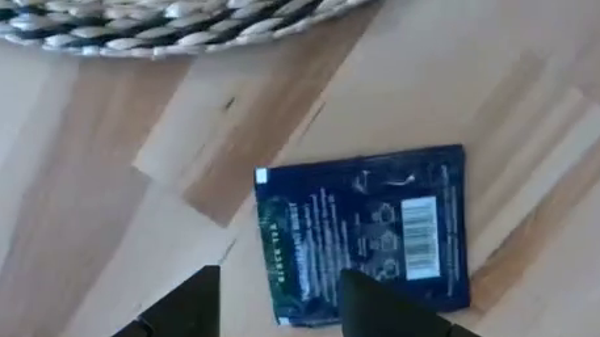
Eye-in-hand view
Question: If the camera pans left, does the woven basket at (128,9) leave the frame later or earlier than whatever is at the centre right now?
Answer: later

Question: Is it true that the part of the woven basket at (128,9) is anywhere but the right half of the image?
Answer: yes

